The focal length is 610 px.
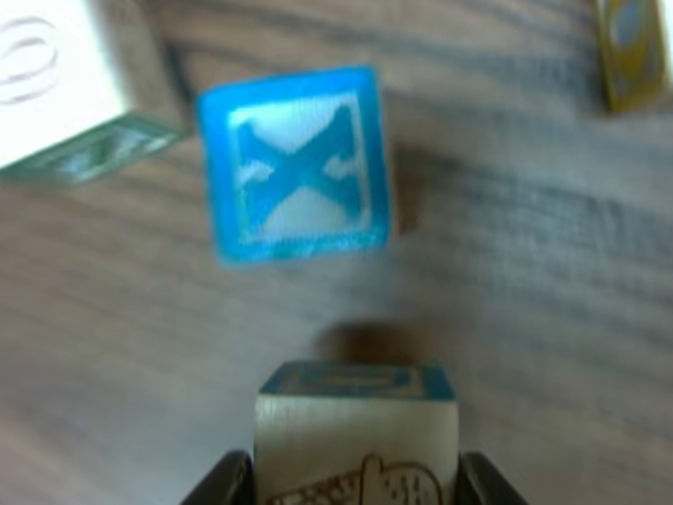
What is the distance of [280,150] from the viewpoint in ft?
0.328

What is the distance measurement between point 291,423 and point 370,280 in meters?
0.052

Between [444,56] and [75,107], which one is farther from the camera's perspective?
[444,56]

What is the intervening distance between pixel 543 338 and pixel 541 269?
0.57 inches

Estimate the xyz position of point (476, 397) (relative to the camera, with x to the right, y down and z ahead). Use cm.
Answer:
(3.0, 3.1, 12.8)

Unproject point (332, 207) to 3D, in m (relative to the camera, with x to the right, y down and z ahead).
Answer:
(0.000, -0.007, 0.099)

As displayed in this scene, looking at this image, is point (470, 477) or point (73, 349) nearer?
point (470, 477)

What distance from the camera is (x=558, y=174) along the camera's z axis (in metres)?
0.124

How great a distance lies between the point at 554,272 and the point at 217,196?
71mm

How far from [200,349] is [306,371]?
0.044 meters

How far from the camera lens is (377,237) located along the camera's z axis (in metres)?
0.099

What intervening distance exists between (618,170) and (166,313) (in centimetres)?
10.2

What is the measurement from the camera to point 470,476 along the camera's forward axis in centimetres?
8.1

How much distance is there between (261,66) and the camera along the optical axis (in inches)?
5.17

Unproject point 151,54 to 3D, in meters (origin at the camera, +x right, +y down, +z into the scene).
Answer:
(-0.038, -0.041, 0.126)

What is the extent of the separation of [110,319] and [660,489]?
12.6 cm

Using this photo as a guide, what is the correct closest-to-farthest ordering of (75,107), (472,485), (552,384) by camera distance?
1. (472,485)
2. (75,107)
3. (552,384)

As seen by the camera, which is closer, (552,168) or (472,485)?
(472,485)

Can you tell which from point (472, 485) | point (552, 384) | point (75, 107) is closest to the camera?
point (472, 485)

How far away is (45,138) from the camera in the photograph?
0.107m

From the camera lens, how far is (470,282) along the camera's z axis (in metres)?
0.127

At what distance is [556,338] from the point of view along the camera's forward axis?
4.94 inches

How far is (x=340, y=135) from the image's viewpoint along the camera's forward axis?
0.099 meters
